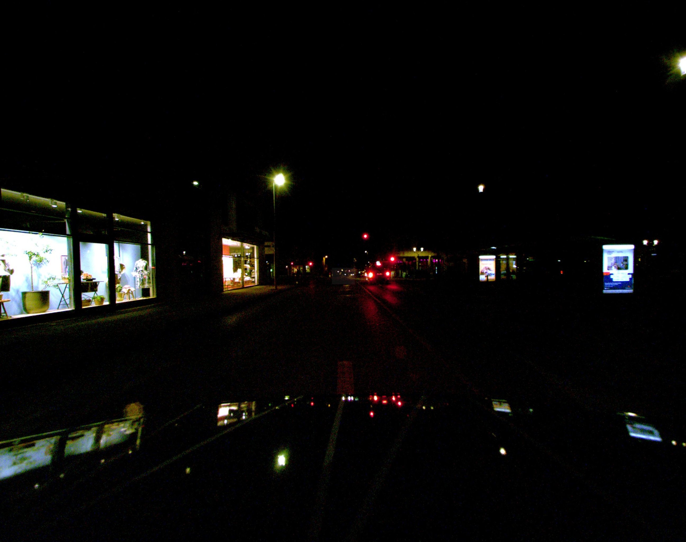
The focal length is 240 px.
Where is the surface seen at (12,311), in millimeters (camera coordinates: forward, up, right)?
(6578, -1023, -9070)

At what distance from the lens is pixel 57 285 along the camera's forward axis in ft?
24.8

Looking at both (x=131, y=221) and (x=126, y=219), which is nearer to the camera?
(x=126, y=219)

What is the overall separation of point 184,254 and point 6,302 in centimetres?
803

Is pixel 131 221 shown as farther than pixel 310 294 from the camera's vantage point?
No

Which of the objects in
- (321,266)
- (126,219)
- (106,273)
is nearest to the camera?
(106,273)

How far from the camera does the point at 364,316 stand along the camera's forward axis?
8.36 m

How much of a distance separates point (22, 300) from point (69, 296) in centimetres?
87

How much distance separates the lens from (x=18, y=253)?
265 inches

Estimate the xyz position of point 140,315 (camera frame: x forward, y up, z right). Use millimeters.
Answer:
(8441, -1455, -7151)

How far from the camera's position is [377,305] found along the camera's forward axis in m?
10.7

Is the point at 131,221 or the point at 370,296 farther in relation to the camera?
the point at 370,296

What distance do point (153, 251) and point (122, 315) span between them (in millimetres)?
2930

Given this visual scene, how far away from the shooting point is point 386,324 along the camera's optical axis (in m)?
7.07

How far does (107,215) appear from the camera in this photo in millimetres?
8322

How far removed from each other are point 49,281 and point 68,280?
2.59 ft

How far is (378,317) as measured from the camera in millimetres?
8124

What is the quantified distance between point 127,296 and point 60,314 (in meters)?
2.10

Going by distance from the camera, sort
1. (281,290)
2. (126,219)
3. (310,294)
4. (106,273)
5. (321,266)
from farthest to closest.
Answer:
(321,266)
(281,290)
(310,294)
(126,219)
(106,273)

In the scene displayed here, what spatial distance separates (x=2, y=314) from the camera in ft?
20.9

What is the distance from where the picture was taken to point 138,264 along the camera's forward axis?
988 centimetres

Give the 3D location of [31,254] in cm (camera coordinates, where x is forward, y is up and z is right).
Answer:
(697, 56, -905)

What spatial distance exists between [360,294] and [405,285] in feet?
23.0
